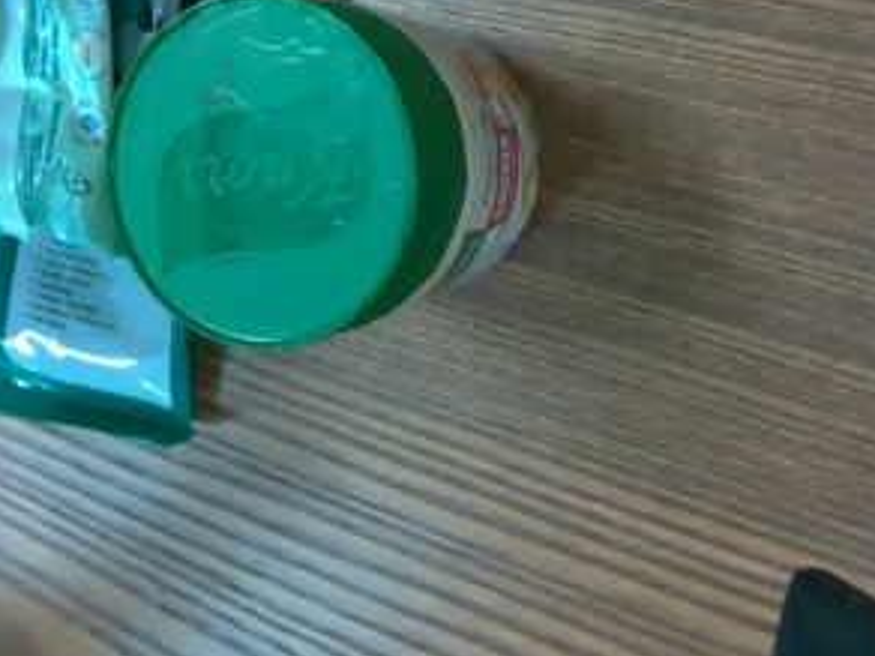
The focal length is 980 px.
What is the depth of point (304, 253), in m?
0.17
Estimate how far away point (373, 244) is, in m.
0.17
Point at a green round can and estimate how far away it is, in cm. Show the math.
Pixel: (322, 124)
Edges: (322, 1), (322, 336)
Size in the image = 336 - 1 = 335 px
Real size ≈ 5.8 cm
Depth = focal length · real size / size in the image = 980 · 5.8 / 335 = 17.0 cm
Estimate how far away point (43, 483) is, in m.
0.32
